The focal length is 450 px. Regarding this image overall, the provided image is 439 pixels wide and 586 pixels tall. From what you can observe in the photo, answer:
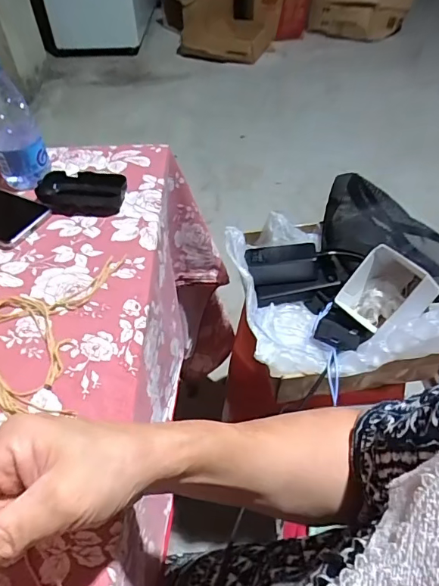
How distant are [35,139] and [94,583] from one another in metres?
0.502

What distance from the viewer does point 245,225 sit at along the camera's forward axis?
1.979 meters

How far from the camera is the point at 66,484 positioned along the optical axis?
0.740ft

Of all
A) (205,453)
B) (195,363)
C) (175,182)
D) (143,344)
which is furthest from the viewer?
(195,363)

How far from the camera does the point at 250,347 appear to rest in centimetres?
77.8

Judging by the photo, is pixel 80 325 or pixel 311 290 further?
pixel 311 290

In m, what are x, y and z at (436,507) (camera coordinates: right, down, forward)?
(0.111, 0.109, 0.228)

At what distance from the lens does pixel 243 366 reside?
788 millimetres

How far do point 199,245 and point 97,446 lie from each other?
22.66 inches

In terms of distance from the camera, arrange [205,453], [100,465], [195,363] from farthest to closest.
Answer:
[195,363]
[205,453]
[100,465]

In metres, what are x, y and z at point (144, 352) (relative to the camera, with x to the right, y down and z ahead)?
(-0.074, 0.059, 0.442)

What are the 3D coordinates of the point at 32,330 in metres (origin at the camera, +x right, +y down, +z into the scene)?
(-0.185, 0.037, 0.443)

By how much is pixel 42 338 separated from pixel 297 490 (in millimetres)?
273

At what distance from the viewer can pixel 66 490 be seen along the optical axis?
224mm

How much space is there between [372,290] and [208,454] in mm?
530

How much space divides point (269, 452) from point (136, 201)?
0.376 meters

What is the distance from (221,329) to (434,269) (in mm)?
475

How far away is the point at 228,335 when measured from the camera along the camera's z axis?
1.071 metres

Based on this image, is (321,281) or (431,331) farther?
(321,281)

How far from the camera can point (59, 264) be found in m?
0.504

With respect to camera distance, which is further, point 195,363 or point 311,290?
point 195,363

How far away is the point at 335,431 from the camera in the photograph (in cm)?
36.1

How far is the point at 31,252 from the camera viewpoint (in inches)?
20.60
